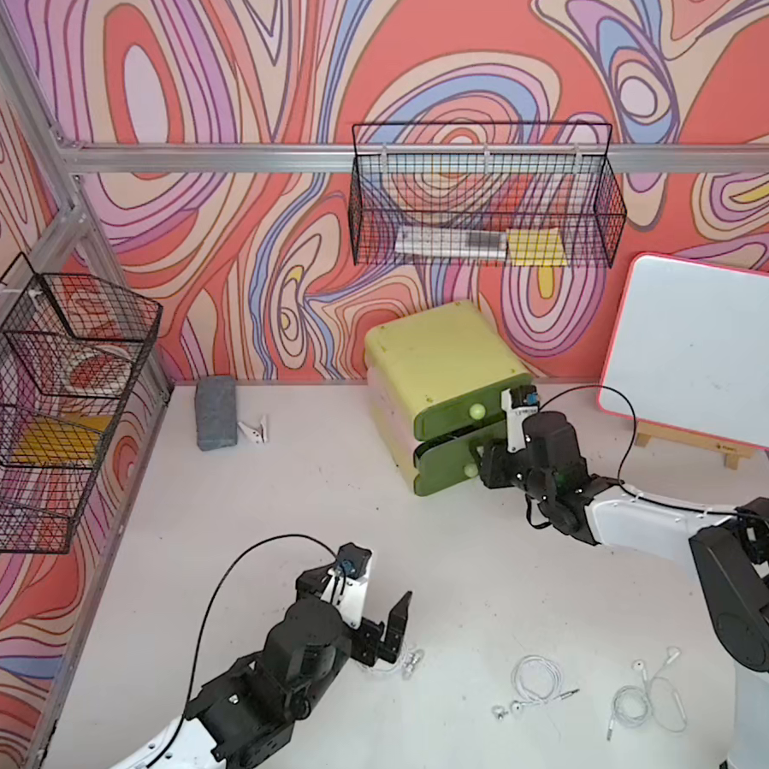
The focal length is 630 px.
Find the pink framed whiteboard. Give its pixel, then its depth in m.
(746, 357), 1.073 m
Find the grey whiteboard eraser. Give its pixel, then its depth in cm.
(216, 417), 113.7 cm
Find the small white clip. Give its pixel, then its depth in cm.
(259, 434), 111.6 cm
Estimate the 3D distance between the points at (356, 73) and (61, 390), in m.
0.581
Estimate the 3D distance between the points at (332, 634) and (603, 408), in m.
0.692
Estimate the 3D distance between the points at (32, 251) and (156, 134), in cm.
23.9
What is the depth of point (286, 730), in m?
0.597
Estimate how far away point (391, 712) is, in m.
0.844
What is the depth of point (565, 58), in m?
0.836
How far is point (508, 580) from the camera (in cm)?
95.5
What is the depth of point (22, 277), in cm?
81.8
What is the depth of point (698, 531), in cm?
56.8
